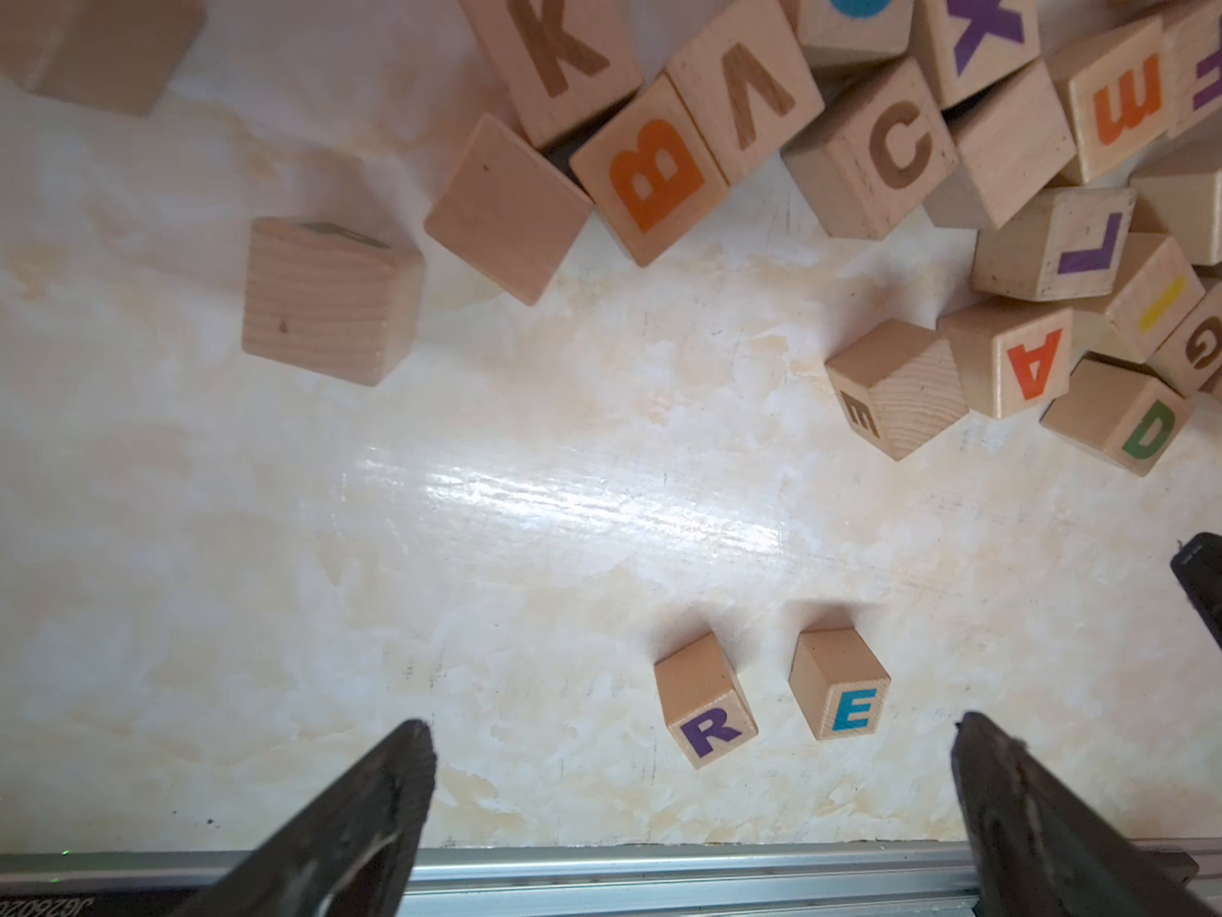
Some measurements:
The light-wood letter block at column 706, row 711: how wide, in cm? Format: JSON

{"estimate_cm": 3.1}

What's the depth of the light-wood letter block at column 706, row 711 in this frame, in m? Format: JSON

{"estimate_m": 0.194}

